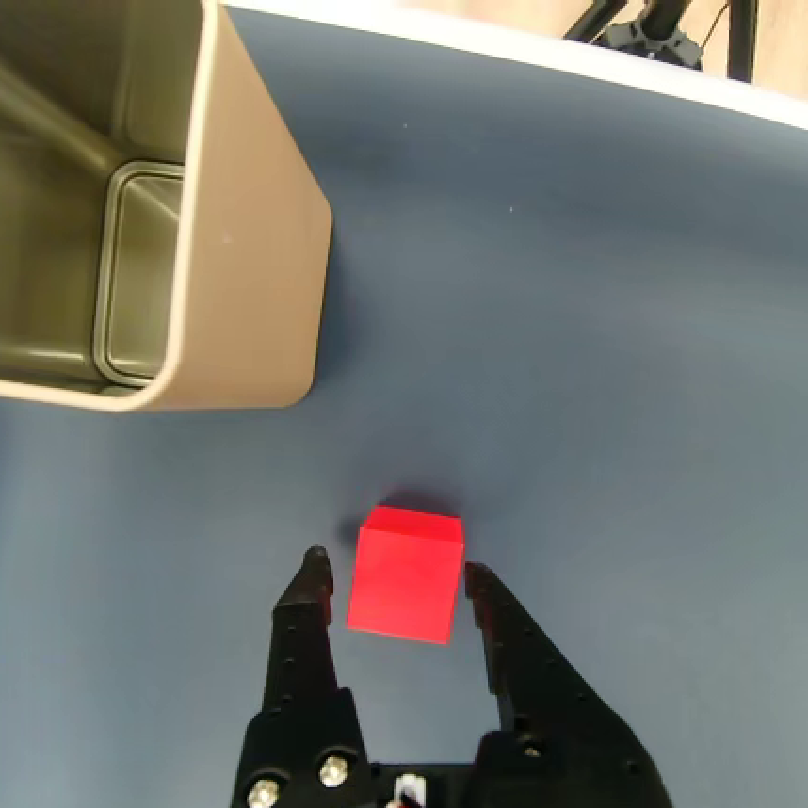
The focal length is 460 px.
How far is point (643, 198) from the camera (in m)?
0.150
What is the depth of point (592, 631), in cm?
16.7
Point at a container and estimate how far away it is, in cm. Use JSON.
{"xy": [89, 211], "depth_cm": 13.9}
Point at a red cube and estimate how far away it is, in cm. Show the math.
Position in the image: (411, 550)
Edges: (397, 635), (416, 512)
Span in the image = √((416 − 397)² + (635 − 512)²) = 124 px
Physical span ≈ 3.7 cm
Distance = focal length × physical span / span in the image = 460 × 3.7 / 124 = 13.7 cm
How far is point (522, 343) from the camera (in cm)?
15.6
